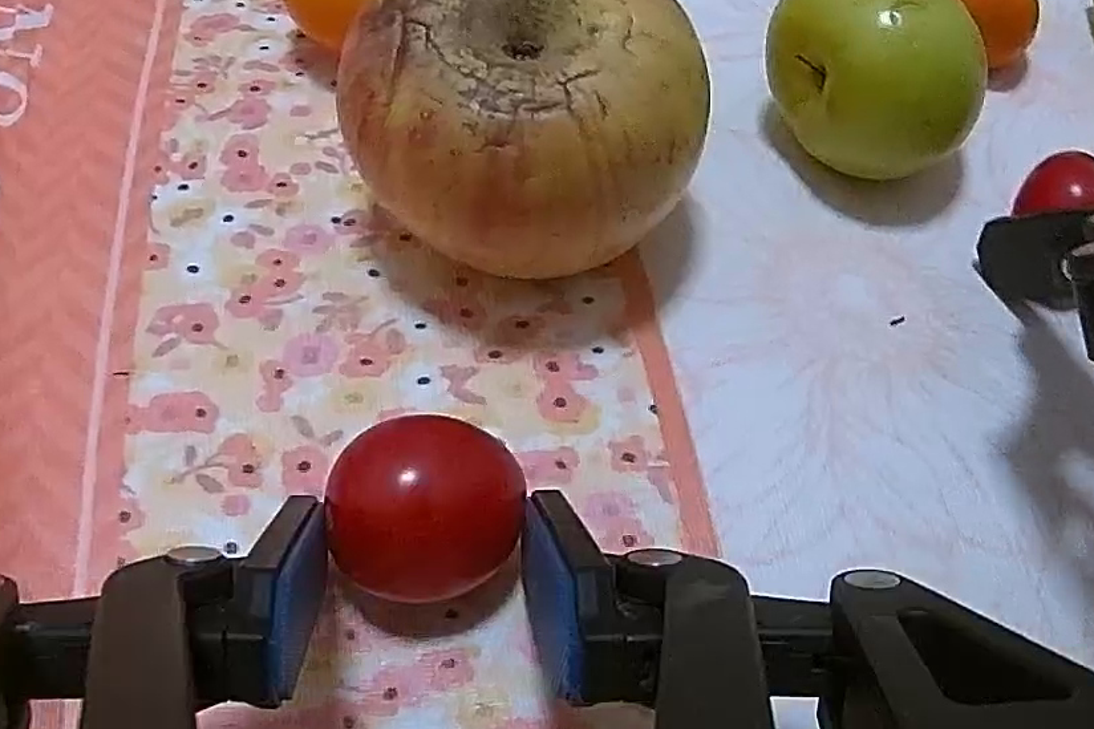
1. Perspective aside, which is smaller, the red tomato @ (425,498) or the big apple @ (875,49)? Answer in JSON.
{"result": "red tomato"}
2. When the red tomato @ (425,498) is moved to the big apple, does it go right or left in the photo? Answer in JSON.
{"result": "right"}
